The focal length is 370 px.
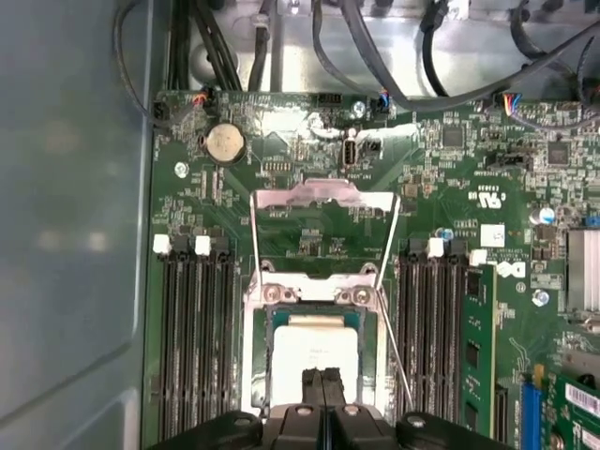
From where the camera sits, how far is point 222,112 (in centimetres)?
20.2

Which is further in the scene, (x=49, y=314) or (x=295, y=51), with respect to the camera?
(x=295, y=51)

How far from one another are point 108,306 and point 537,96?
255mm

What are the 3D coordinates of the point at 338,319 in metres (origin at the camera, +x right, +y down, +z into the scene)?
(0.021, 0.046, 0.191)

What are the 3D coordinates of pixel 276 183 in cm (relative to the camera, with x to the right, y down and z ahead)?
(-1.2, -2.4, 20.0)

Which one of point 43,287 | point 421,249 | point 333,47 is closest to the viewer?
point 43,287

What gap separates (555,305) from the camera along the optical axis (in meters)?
0.20

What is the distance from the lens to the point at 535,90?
0.703ft

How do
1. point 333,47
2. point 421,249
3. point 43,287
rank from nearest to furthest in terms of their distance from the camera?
point 43,287 → point 421,249 → point 333,47

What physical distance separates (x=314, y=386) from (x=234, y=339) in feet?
0.23

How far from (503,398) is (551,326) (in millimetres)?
48

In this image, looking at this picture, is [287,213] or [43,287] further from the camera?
[287,213]

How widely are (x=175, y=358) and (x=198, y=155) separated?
10.9 cm

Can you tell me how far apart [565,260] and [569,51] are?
4.50 inches

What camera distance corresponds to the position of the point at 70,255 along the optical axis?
0.14 metres

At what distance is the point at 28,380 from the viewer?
115mm

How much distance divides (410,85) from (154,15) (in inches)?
5.79

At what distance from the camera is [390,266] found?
0.20 m

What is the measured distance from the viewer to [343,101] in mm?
202

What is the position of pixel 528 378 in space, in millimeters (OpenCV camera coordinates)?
(123, 80, 197)

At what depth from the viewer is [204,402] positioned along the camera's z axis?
0.19 metres

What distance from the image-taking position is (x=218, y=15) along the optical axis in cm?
22.2

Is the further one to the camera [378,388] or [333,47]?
[333,47]
